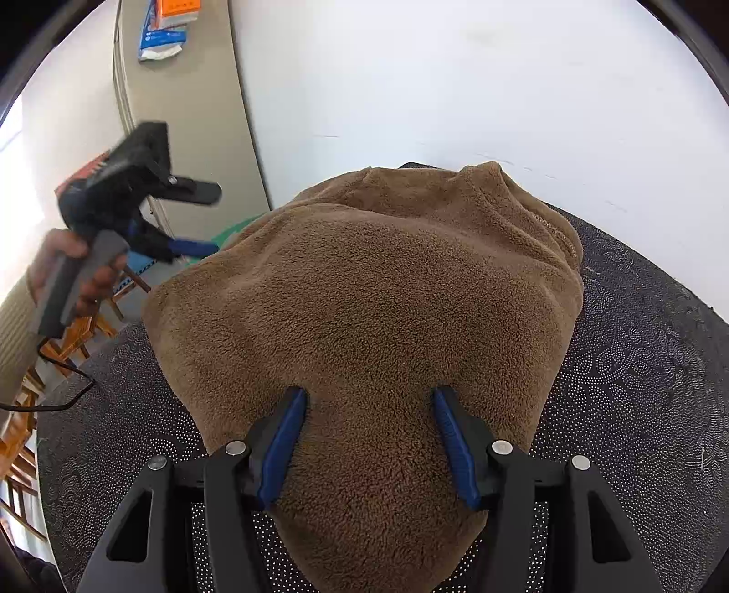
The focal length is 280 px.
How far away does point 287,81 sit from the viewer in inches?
20.28

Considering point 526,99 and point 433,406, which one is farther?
point 526,99

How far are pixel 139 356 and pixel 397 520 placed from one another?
25.2 cm

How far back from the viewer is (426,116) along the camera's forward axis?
398 mm

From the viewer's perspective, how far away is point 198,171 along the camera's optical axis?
68.6 cm

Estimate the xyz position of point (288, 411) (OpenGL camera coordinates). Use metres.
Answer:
(-0.030, -0.037, -0.097)

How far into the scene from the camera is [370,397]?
115 mm

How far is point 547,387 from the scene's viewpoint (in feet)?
0.38

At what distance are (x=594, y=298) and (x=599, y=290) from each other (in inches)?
0.79

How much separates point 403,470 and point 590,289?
0.25 metres

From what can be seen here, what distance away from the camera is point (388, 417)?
11.0cm

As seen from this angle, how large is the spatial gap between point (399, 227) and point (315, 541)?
16.9cm

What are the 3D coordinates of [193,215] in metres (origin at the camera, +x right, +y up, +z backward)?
(-0.569, 0.315, -0.746)

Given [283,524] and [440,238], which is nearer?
[283,524]

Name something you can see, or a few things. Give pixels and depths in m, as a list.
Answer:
- towel (365, 297): 0.137 m

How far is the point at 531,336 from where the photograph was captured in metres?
0.12

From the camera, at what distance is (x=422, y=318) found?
130 millimetres

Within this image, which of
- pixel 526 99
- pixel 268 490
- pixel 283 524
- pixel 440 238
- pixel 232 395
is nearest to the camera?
pixel 268 490
